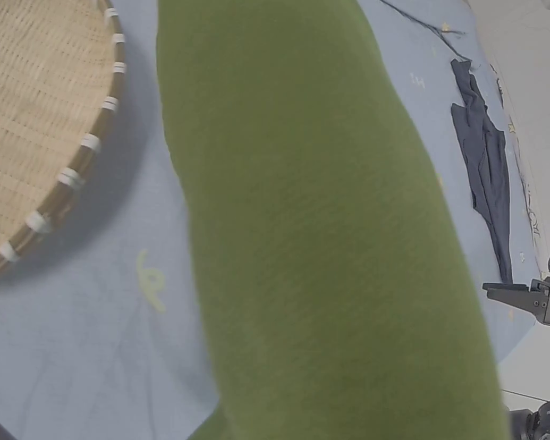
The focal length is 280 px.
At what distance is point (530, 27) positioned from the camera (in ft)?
2.263

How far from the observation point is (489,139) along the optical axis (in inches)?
24.80

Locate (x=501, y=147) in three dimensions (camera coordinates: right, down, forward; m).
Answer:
(0.736, -0.234, 0.680)

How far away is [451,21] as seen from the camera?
60.8 cm

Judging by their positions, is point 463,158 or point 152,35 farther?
point 463,158

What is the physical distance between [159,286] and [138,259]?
2.9 cm

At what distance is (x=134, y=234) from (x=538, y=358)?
1.332 meters

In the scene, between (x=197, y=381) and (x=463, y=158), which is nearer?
(x=197, y=381)

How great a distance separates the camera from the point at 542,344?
2.255 ft

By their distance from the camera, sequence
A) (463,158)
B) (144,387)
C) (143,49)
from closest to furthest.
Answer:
1. (144,387)
2. (143,49)
3. (463,158)

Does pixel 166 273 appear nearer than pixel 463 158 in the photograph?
Yes

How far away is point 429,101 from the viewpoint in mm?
516

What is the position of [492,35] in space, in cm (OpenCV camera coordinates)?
(100.4, -90.9, 87.1)

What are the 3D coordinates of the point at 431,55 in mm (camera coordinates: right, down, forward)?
(400, -451, 578)

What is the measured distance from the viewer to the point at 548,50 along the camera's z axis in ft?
2.073

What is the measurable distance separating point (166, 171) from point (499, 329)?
2.431ft

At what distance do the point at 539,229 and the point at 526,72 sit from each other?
0.704m

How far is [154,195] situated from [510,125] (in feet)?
4.161

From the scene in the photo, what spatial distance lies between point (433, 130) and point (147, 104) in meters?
0.525

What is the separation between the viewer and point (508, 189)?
2.112 ft

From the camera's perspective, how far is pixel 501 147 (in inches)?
26.62

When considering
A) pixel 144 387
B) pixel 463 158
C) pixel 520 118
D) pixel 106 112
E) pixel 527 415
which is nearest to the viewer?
pixel 106 112

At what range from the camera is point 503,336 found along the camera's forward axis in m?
0.497
